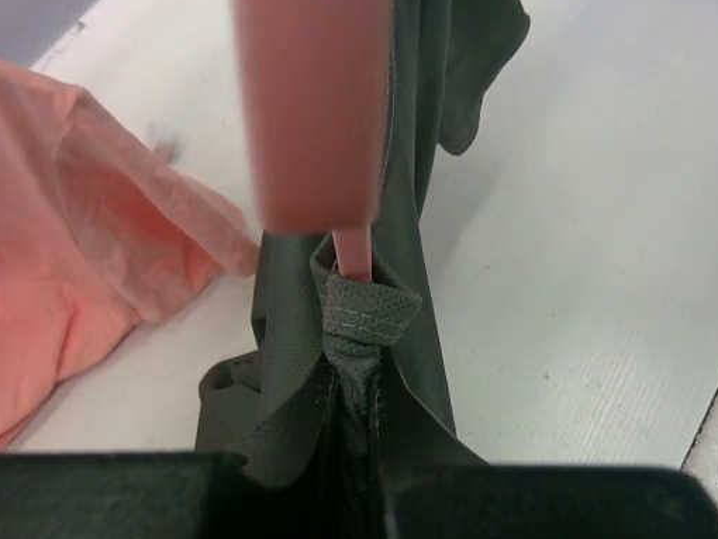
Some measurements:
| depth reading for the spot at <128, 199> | 0.351 metres. |
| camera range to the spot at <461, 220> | 0.475 metres. |
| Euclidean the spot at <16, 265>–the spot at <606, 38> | 0.560 metres. |
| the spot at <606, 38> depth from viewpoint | 0.529 metres. |
